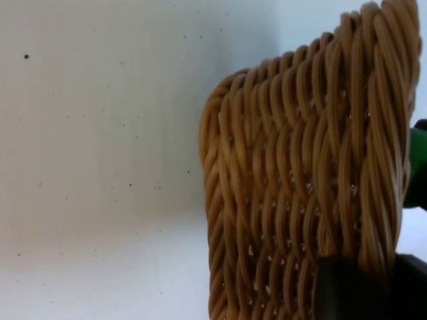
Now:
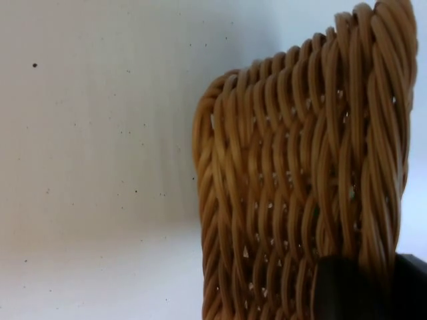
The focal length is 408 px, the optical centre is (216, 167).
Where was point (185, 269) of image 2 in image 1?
[181, 264]
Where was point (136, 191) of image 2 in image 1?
[131, 185]
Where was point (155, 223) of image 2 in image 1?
[150, 218]
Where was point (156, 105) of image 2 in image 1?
[151, 98]
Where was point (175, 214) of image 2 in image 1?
[170, 208]
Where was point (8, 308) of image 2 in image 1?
[2, 303]
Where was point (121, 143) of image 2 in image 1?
[116, 136]
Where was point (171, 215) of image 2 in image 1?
[167, 210]
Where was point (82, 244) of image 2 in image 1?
[77, 239]
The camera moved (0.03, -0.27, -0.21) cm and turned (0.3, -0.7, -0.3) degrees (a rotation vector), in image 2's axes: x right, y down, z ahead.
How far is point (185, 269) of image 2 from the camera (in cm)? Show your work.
Same point in image 1: (181, 264)
Lens distortion: small
Corrected for the turn = (181, 264) rotated by (-0.3, 0.7, 0.3) degrees = (185, 266)
Disparity in y = 266 - 269 = -3 px, too small to triangulate
Depth by eye ~ 32.5 cm
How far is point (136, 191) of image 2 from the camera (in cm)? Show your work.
Same point in image 1: (131, 185)
Lens distortion: small
Corrected for the turn = (131, 185) rotated by (-0.3, 0.7, 0.3) degrees = (136, 187)
Disparity in y = 187 - 191 = -4 px, too small to triangulate
Depth by eye ~ 28.8 cm
